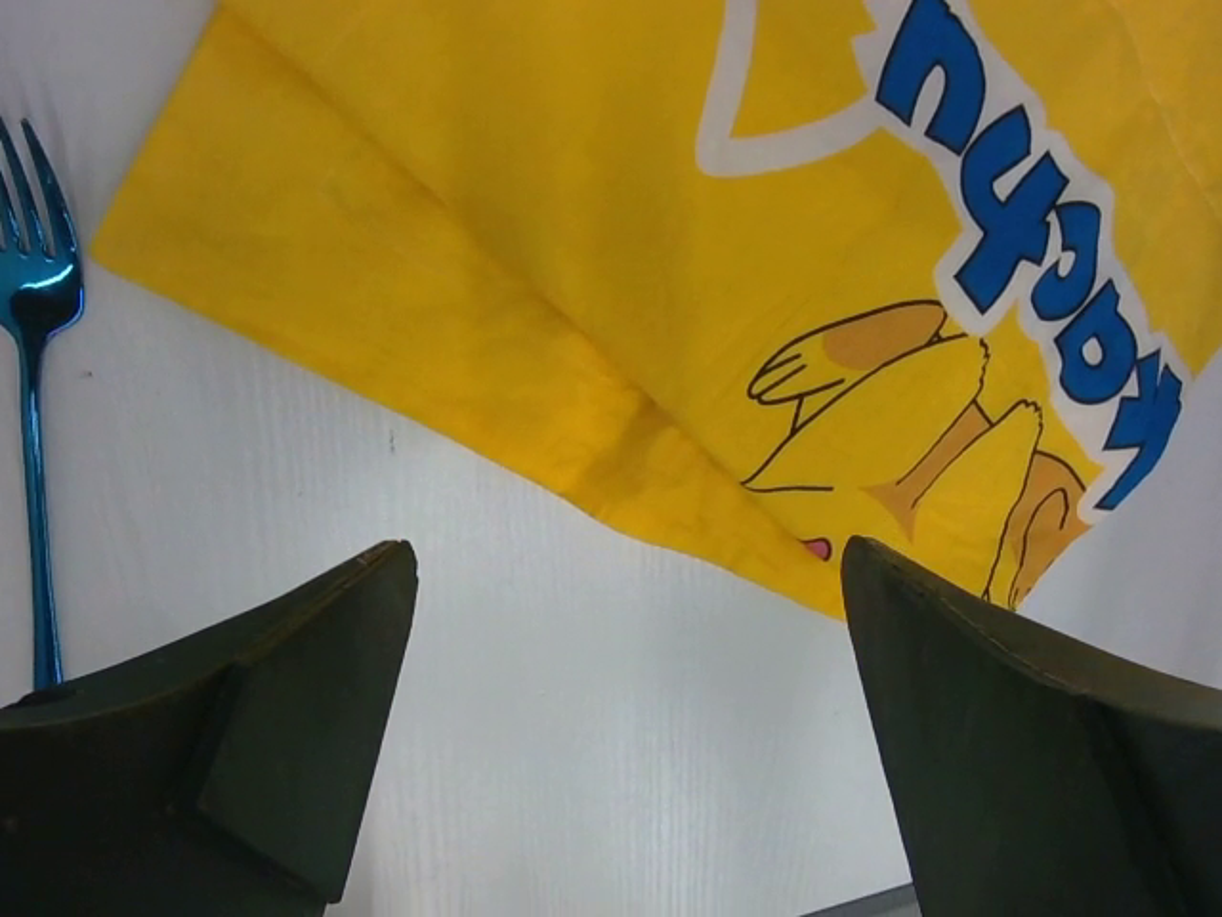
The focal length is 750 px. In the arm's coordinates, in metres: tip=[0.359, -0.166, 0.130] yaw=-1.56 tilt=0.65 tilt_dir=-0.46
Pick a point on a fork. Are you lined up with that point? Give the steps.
Fork: at (41, 262)
Spot straight below the gripper: (518, 423)
Offset right in the picture ≈ -0.128 m
Offset up in the picture ≈ 0.055 m
Picture right, in the arm's axes = (cos(yaw), sin(yaw)) = (cos(-1.56), sin(-1.56)) = (0.011, -1.000)
Picture up, in the arm's axes = (-sin(yaw), cos(yaw)) = (1.000, 0.011)
Move = offset right * picture right + offset up * picture up = -0.128 * (0.011, -1.000) + 0.055 * (1.000, 0.011) = (0.054, 0.129) m
New position = tip + move = (0.359, -0.166) + (0.054, 0.129) = (0.413, -0.037) m
Length of the move = sqrt(0.054^2 + 0.129^2) = 0.140 m
Lined up (within 0.02 m)? 0.140 >= 0.02, so no
